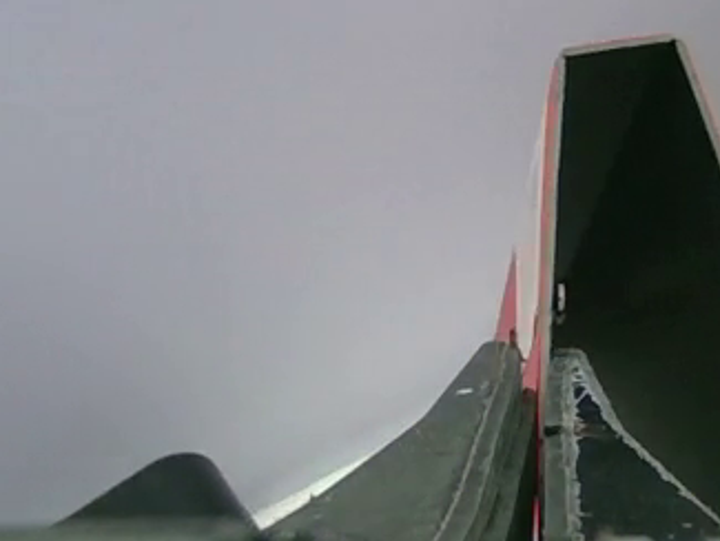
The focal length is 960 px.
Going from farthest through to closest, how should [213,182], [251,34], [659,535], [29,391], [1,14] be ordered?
[29,391] > [213,182] > [251,34] > [1,14] > [659,535]

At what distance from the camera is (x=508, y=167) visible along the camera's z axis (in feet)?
2.442

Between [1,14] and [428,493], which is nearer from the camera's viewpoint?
[428,493]

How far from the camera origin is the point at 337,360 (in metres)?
0.802

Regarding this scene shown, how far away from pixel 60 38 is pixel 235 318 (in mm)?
241

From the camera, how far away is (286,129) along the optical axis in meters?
0.667

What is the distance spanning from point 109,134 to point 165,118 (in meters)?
0.033

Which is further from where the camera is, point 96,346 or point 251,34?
point 96,346

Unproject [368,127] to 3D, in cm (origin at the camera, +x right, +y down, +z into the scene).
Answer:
(0.9, -10.0, 68.4)

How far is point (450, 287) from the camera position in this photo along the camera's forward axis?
79.7 cm

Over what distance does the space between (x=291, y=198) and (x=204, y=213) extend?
0.059 metres

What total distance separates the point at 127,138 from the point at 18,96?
65 millimetres

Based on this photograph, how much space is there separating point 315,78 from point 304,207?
0.321 feet

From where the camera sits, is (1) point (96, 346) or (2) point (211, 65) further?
(1) point (96, 346)

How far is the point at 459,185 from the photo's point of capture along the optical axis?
73.9cm

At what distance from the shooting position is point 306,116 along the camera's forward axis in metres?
0.666

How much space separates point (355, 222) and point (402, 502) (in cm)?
64.4

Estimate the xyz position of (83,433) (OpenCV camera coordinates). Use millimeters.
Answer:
(-196, 119, 762)

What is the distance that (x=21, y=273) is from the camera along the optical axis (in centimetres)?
66.9

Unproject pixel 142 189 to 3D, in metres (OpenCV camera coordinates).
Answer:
(-0.134, -0.052, 0.659)

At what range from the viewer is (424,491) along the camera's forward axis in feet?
0.293

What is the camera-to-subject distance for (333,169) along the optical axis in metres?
0.696

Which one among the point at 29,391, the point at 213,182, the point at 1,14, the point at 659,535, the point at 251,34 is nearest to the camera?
the point at 659,535
